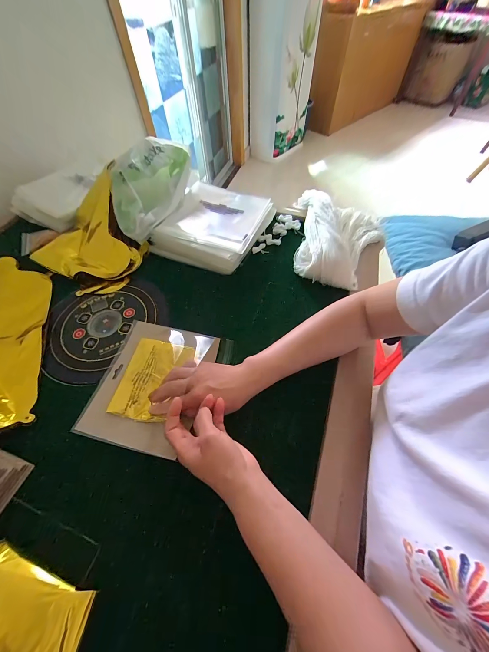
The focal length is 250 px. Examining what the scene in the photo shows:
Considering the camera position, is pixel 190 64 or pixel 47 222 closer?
pixel 47 222

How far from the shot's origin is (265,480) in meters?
0.260

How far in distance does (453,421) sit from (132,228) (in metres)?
0.618

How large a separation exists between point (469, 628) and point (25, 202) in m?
0.977

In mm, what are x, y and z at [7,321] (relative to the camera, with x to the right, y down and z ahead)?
(-455, -10, 471)

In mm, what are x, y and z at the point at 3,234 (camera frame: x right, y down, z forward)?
(-640, -243, 651)

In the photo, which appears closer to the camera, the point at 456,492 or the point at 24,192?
the point at 456,492

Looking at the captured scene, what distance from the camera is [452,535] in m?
0.180

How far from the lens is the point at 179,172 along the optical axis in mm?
629

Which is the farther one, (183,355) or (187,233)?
(187,233)

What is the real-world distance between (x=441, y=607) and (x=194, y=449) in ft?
0.723

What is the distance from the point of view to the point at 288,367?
36.1cm

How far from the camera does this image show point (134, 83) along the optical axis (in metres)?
1.084

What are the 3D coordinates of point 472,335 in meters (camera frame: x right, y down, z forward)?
(0.209, 0.009, 0.225)

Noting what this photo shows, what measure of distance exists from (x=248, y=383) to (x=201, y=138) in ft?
7.966

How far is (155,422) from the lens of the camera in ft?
1.150

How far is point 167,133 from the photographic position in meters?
1.546

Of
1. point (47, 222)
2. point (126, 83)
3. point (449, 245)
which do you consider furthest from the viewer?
point (126, 83)

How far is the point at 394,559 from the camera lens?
0.209m

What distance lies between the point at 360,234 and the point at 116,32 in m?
1.244

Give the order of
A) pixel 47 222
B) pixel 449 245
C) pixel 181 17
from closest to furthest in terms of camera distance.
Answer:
pixel 47 222 < pixel 449 245 < pixel 181 17

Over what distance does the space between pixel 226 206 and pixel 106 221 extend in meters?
0.276

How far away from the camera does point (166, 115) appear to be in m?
1.493
